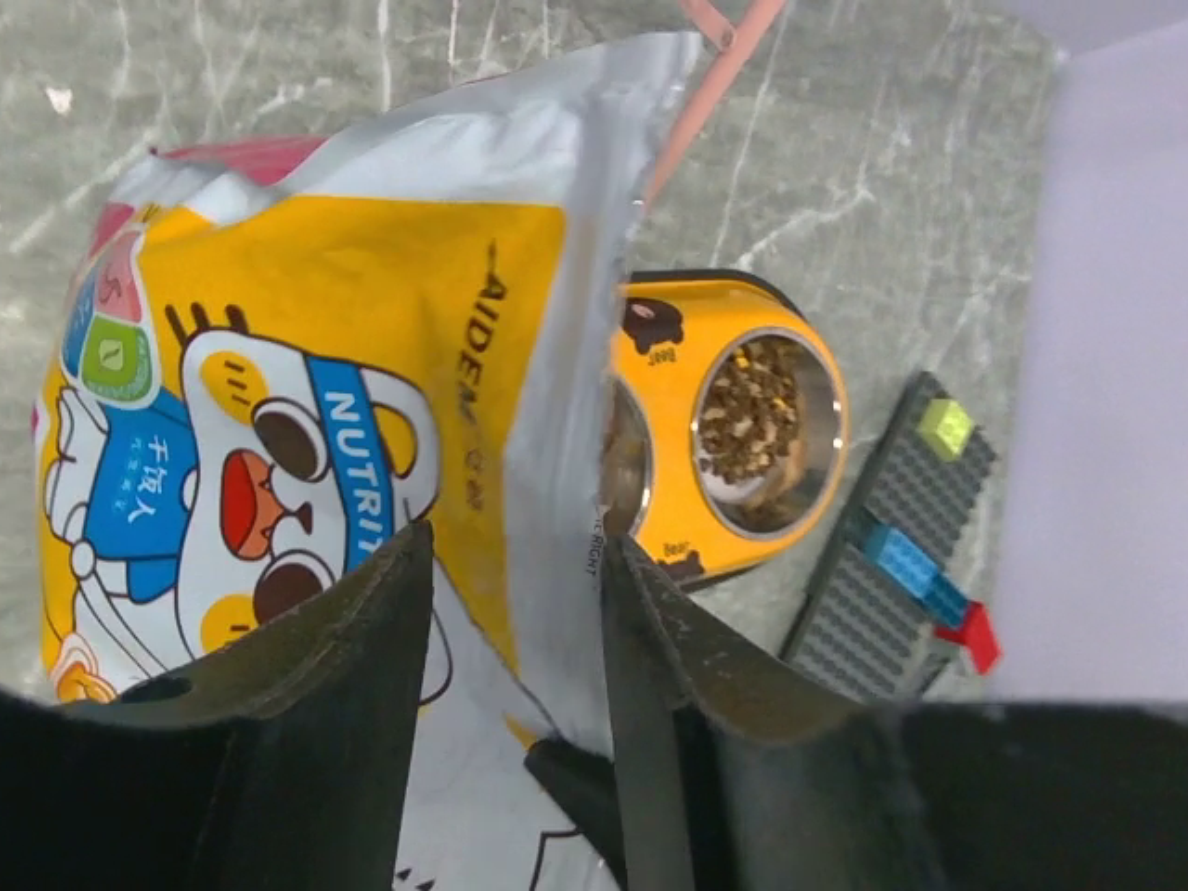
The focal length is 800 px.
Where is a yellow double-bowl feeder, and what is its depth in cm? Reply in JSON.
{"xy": [723, 459], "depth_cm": 54.8}
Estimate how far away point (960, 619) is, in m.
0.684
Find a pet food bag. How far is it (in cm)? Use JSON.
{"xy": [329, 366], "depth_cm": 19.2}
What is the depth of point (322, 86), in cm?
40.1
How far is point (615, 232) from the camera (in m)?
0.144
